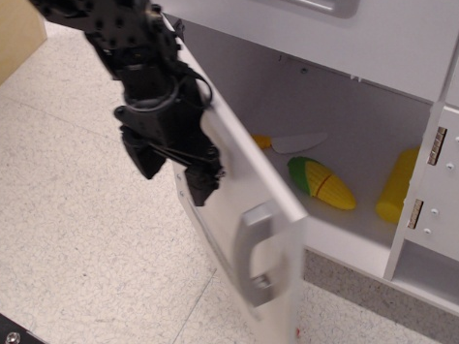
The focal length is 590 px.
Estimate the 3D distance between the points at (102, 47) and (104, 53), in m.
0.005
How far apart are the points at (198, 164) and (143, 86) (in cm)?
7.7
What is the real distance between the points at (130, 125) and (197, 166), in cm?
6.5
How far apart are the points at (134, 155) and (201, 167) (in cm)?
7.4
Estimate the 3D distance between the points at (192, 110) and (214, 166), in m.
0.046
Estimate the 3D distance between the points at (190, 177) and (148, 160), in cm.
6.7
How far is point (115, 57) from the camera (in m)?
0.411
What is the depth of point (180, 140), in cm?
44.6
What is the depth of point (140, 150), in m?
0.485
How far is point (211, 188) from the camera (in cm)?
48.3
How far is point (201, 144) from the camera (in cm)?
44.0
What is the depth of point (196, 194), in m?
0.462
